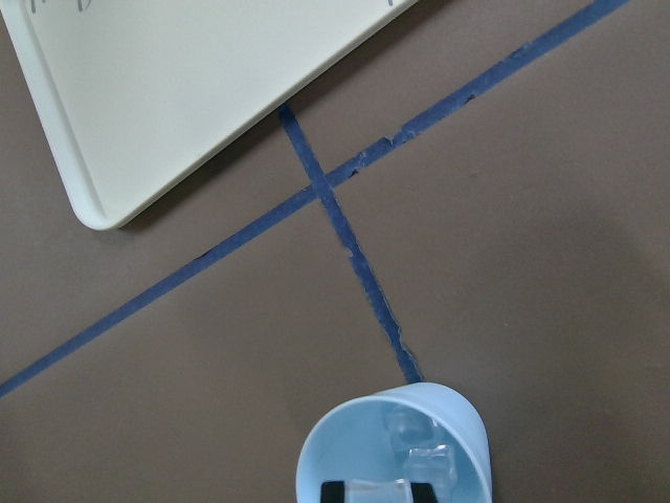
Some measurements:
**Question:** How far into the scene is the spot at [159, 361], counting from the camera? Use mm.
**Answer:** I'd estimate 331 mm.

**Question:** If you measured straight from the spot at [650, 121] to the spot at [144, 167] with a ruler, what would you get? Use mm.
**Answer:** The distance is about 308 mm.

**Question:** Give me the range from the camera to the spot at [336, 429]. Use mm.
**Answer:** Roughly 204 mm from the viewpoint.

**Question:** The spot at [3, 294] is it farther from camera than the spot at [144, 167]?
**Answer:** yes

